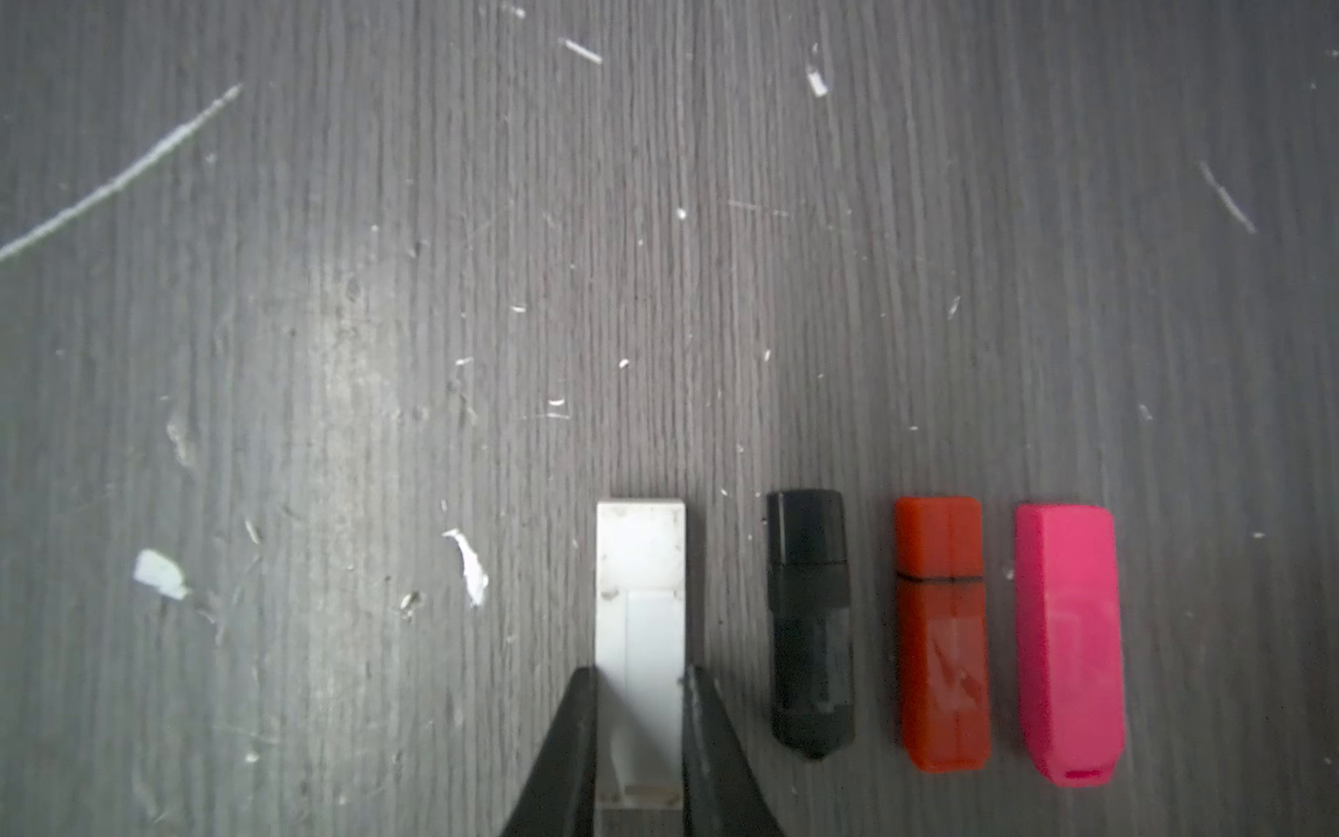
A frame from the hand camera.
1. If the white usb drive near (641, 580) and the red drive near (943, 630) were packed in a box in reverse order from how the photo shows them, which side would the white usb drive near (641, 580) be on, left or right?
Right
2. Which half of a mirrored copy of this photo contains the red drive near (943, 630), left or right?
Left
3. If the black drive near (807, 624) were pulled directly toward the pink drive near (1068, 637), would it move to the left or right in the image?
Right
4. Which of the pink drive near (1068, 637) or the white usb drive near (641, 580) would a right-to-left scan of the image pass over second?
The white usb drive
